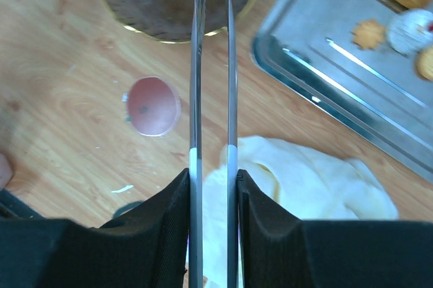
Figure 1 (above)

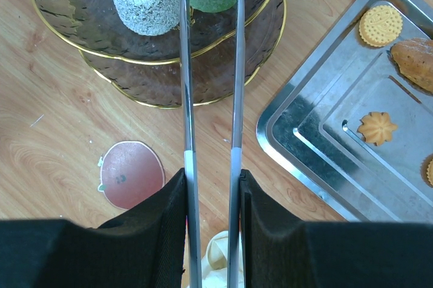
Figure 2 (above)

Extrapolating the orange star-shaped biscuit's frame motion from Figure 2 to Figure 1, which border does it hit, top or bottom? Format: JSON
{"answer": "top"}
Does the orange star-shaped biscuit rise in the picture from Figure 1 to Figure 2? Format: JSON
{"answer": "no"}
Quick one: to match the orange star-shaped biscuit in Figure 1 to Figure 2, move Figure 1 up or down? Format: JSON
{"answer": "down"}
